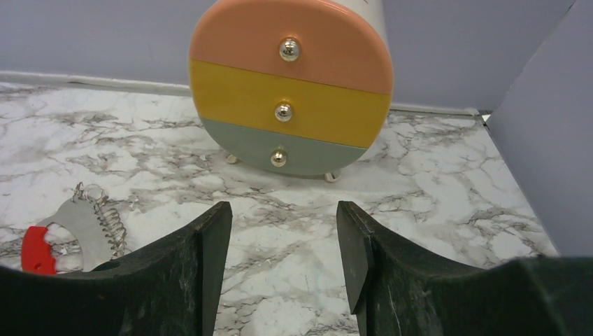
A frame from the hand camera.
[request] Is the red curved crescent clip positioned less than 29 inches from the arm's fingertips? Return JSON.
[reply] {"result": true}
